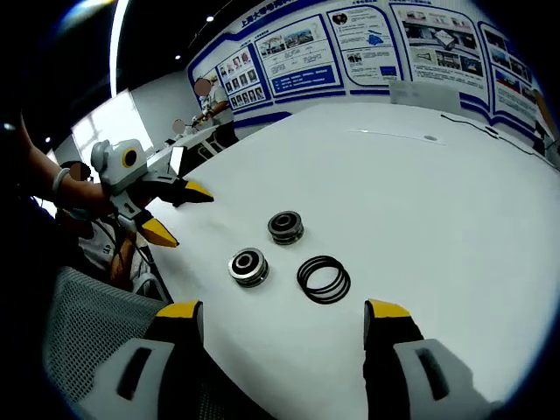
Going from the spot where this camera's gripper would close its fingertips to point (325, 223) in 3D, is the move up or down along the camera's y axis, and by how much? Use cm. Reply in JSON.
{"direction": "up", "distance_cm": 5.2}

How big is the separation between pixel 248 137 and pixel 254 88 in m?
2.537

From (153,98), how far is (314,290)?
5013 millimetres

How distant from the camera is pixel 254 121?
304.4 cm

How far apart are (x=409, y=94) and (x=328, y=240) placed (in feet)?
3.362

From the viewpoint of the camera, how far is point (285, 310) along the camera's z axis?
0.515 ft

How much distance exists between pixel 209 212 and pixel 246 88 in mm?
3196

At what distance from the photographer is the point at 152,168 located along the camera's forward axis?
148.7cm

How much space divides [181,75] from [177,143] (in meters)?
2.929

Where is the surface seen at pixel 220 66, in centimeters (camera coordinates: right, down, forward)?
(-117.9, -281.0, 250.2)

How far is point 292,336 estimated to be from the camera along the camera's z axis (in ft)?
0.443

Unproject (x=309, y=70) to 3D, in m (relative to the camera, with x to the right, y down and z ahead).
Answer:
(0.330, -1.871, 1.825)

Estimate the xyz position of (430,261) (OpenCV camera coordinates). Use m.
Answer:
(0.152, 0.047, 0.143)

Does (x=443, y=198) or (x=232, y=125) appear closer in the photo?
(x=443, y=198)

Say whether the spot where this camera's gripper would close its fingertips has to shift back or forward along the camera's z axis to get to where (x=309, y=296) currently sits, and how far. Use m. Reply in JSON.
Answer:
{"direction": "forward", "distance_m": 0.035}

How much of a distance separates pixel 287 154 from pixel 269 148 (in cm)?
10.7

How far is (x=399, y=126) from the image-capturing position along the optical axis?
1.493 ft

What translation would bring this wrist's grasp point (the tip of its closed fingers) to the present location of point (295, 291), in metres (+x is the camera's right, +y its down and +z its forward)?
(0.007, 0.012, 0.044)

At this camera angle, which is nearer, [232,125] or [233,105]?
[232,125]

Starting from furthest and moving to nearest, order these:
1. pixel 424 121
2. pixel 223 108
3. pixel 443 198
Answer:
pixel 223 108, pixel 424 121, pixel 443 198

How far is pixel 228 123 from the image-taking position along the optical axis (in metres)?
2.013

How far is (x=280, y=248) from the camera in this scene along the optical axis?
0.720 ft

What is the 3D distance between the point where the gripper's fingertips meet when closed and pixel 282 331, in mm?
43

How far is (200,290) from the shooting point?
19.6cm

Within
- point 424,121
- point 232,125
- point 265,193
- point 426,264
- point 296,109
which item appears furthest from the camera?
point 296,109

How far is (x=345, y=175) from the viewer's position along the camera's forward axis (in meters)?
0.305

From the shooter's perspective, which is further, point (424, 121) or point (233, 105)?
point (233, 105)
